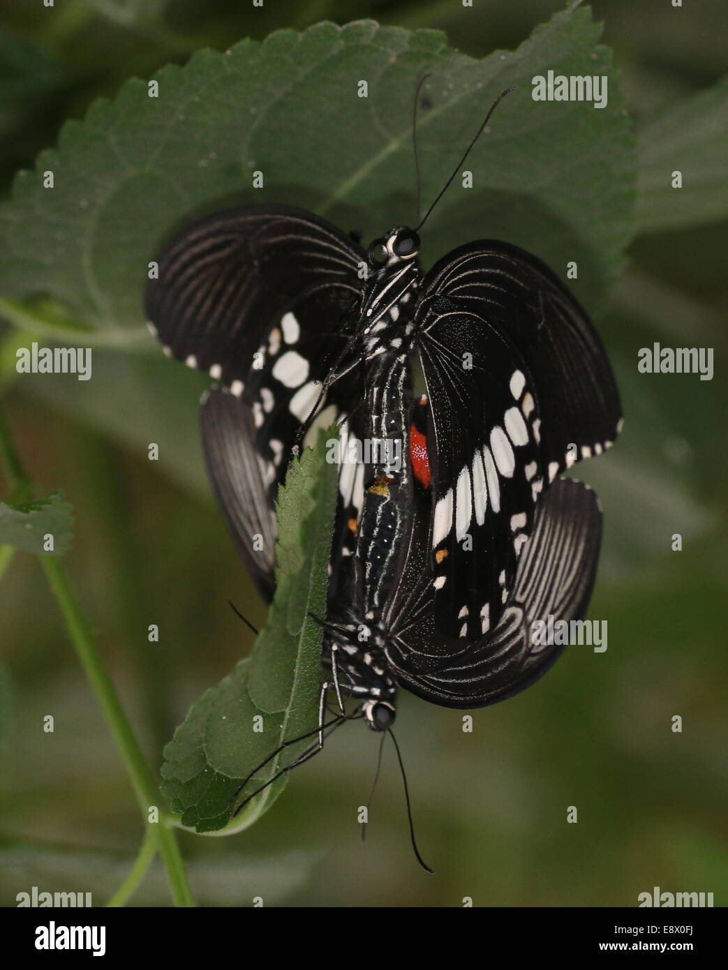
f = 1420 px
**What's the end-to-end length of the green leaf at 264,675, in inches? Number only.**
2.5

**The mating butterfly pair at 452,438: how wide, in inches? Number only.**
2.8

**What is the depth value of the green leaf at 264,675, in inches? Number only.**
8.7

